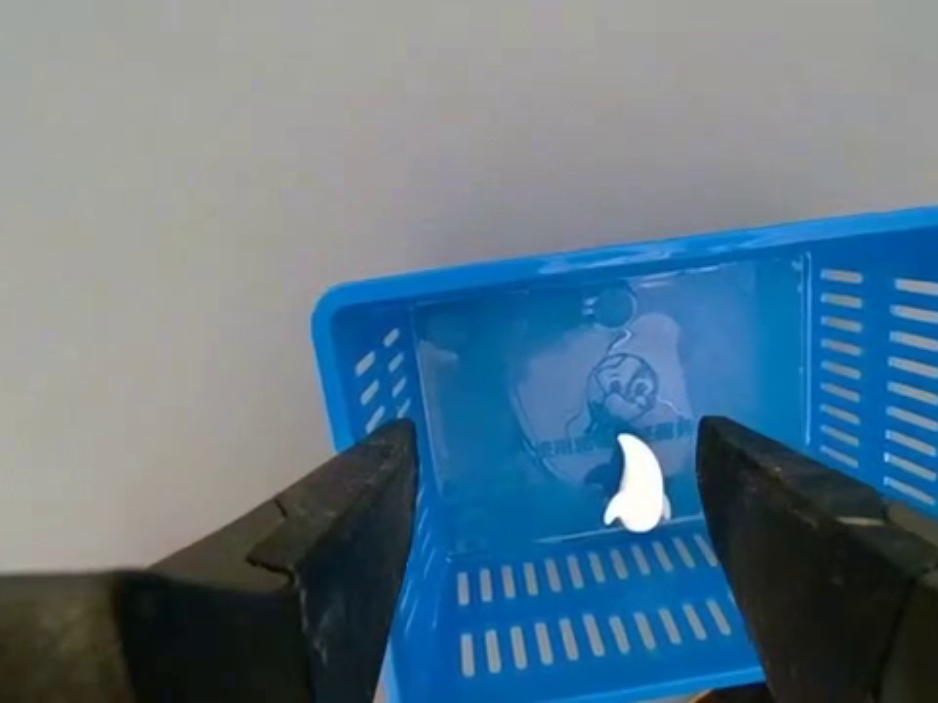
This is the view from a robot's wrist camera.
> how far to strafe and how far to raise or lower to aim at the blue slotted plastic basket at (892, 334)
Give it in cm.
9.6 cm right, then 0.1 cm up
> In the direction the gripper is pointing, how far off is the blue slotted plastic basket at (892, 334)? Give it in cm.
6.3 cm
